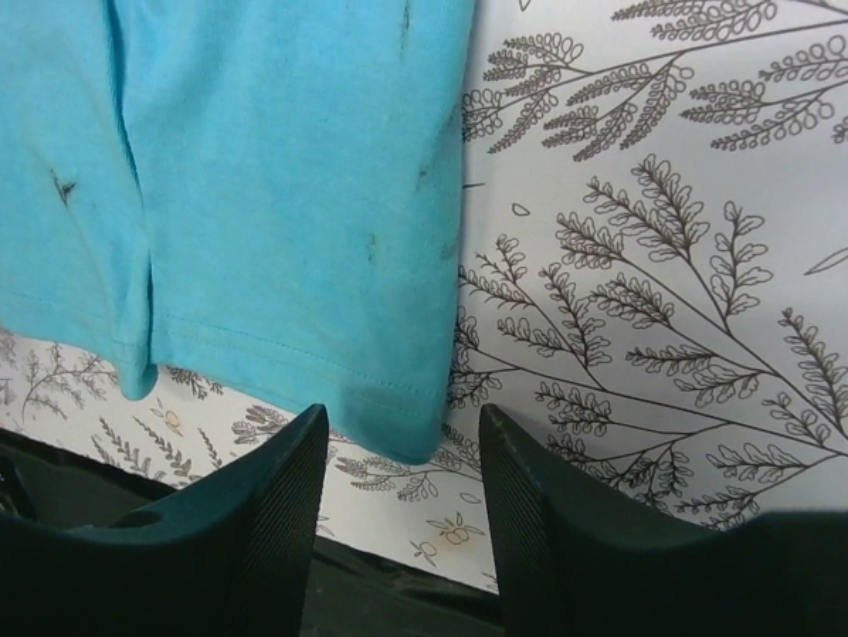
Q1. How far are you from the teal fabric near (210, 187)? Measure from the fingertips. [cm]
A1. 8.7 centimetres

